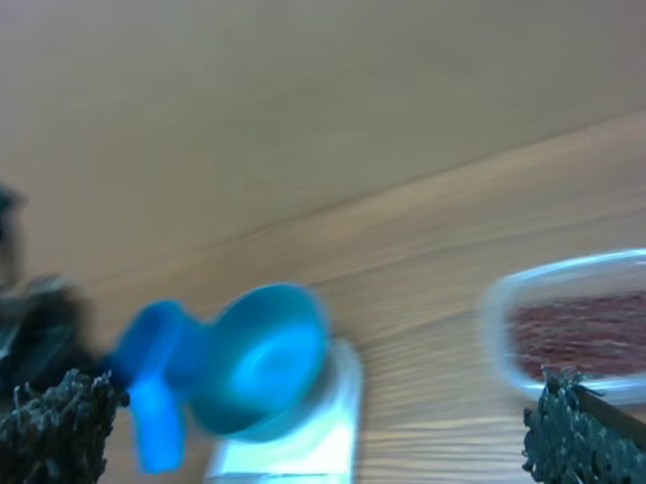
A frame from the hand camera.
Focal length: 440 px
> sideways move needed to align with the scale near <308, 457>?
That's 1.9 cm to the left.
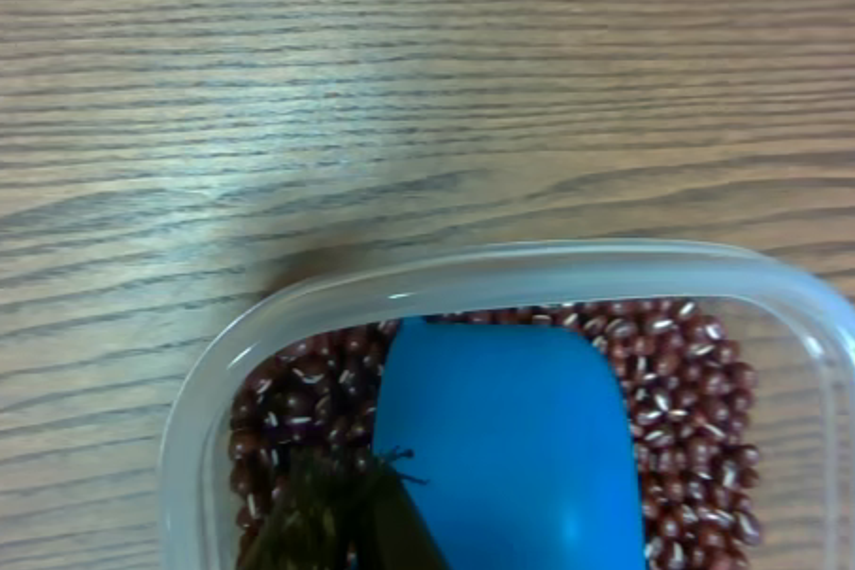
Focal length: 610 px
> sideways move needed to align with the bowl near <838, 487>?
That's 11.1 cm to the right.
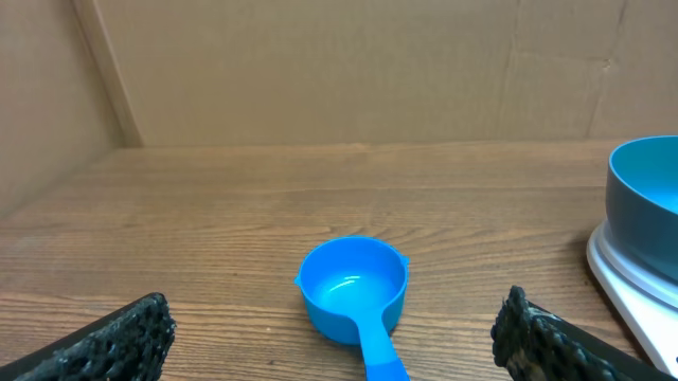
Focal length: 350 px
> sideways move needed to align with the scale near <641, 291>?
That's 23.5 cm to the right.
